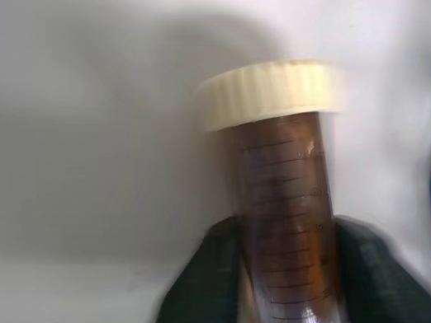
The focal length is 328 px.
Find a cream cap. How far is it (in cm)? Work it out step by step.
Pixel: (269, 92)
Edges: (265, 63), (274, 117)
Span in pixels = √((274 - 265)² + (117 - 63)²) = 55 px
Actual span ≈ 1.2 cm
Depth = focal length · actual span / span in pixels = 328 · 1.2 / 55 = 7.2 cm
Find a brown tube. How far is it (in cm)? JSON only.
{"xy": [286, 271], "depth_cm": 8.4}
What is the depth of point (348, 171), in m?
0.114
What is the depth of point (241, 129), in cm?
8.0
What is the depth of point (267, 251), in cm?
8.5
